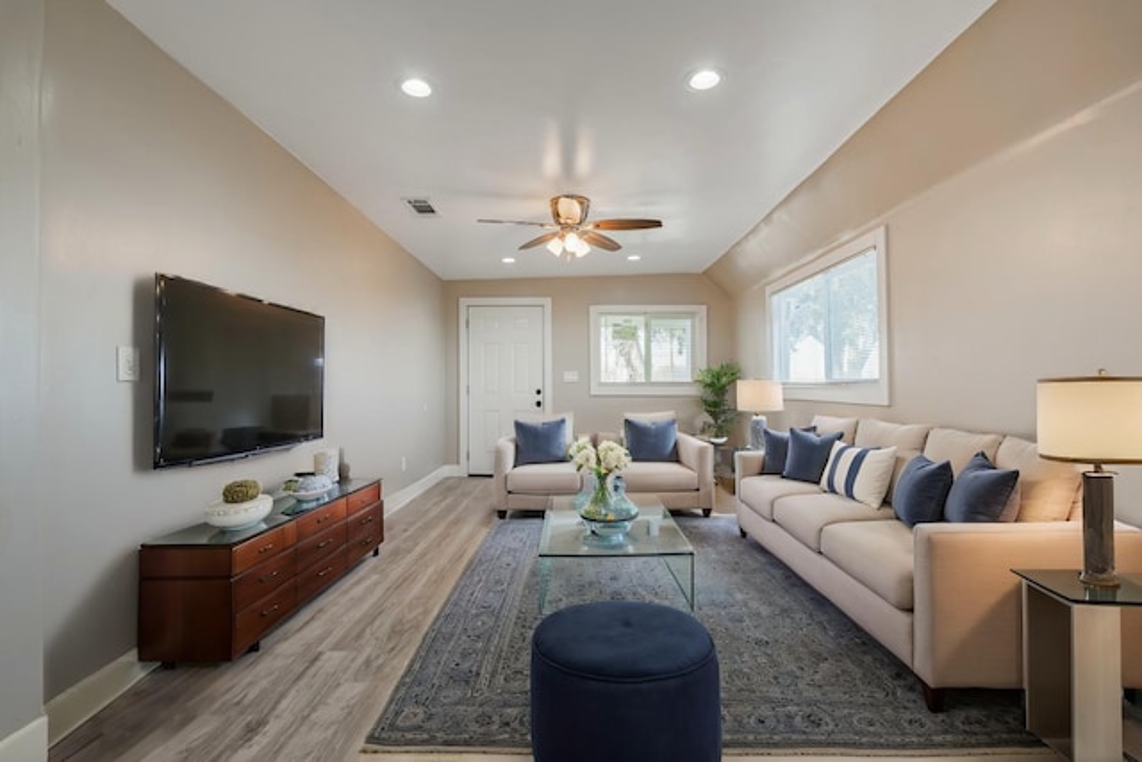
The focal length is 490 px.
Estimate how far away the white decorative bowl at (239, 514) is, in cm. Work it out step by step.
Endpoints: (205, 520), (273, 507)
Actual size ≈ 30.3 cm
Size in the image = √((273 - 205)² + (520 - 507)²) = 69 px
Depth = focal length · actual size / size in the image = 490 · 30.3 / 69 = 215.2 cm
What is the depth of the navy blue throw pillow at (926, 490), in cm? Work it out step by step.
Endpoints: (921, 454), (920, 523)
Actual size ≈ 31.2 cm
Size in the image = √((921 - 920)² + (523 - 454)²) = 69 px
Depth = focal length · actual size / size in the image = 490 · 31.2 / 69 = 221.6 cm
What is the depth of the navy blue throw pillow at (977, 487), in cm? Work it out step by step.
Endpoints: (945, 501), (1019, 501)
Actual size ≈ 29.0 cm
Size in the image = 1019 - 945 = 74 px
Depth = focal length · actual size / size in the image = 490 · 29.0 / 74 = 192.0 cm
